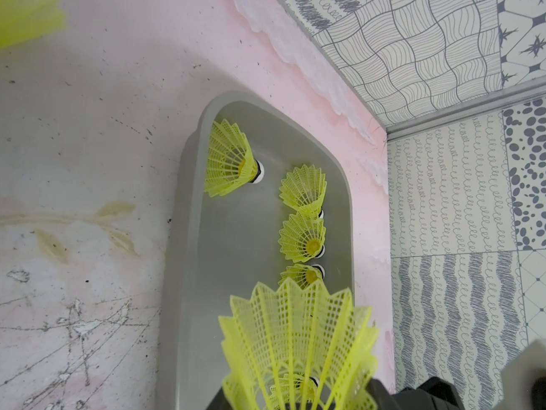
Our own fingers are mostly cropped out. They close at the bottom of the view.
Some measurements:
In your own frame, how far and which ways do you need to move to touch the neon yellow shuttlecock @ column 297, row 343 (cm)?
0.1 centimetres to the left, 0.0 centimetres up, 2.2 centimetres forward
